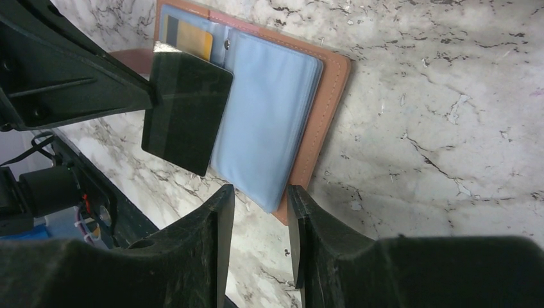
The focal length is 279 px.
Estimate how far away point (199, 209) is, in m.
0.106
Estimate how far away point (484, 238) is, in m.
0.034
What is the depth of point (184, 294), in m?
0.064
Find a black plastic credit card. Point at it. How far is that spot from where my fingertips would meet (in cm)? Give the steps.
Where the fingertips would meet: at (261, 190), depth ≈ 14.9 cm
Black plastic credit card: at (185, 108), depth ≈ 18.4 cm
Forward = object depth - fingertip depth = 18.4 - 14.9 = 3.5 cm
Right of the fingertips ≈ -5.1 cm
Down from the fingertips ≈ -4.9 cm
Straight-line distance = √(forward² + right² + down²) = √(3.5² + (-5.1)² + (-4.9)²) = 7.9 cm
